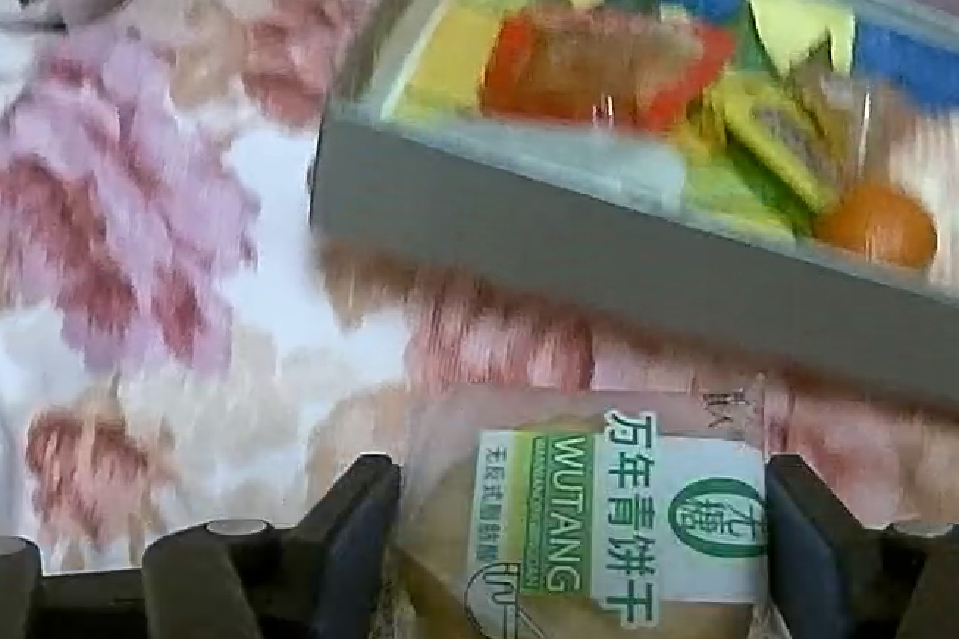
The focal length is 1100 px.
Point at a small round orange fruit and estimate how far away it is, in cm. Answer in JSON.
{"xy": [874, 224], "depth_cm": 25.6}
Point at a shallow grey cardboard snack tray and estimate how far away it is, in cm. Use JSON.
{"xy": [401, 191], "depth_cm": 25.0}
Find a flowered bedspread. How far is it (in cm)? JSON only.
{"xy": [50, 304], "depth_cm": 27.0}
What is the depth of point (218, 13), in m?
0.337
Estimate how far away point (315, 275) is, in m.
0.303
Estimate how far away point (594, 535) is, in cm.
12.6
